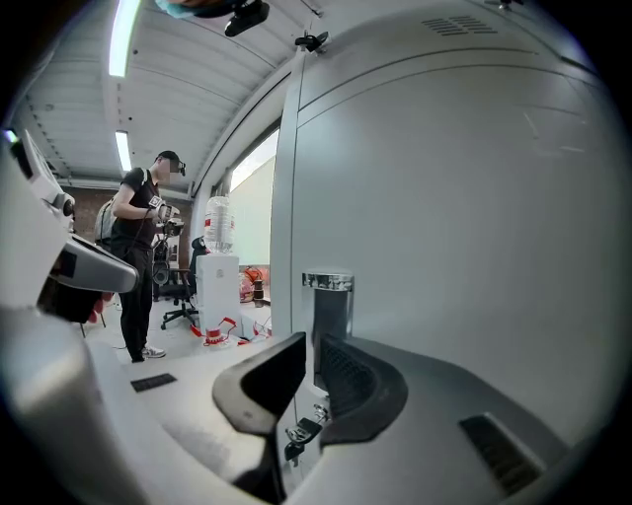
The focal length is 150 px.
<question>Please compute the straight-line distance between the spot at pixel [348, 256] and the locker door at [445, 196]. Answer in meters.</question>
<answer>0.061 m.</answer>
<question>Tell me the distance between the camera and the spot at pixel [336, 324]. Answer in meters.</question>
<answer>0.100 m.</answer>
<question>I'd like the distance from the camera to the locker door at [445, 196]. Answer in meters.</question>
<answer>0.055 m.</answer>
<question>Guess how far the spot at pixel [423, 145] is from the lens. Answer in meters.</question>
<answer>0.059 m.</answer>
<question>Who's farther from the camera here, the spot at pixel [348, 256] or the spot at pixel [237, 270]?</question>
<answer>The spot at pixel [237, 270].</answer>
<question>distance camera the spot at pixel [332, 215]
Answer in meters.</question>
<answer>0.095 m.</answer>
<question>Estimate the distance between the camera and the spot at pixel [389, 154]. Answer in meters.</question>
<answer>0.071 m.</answer>
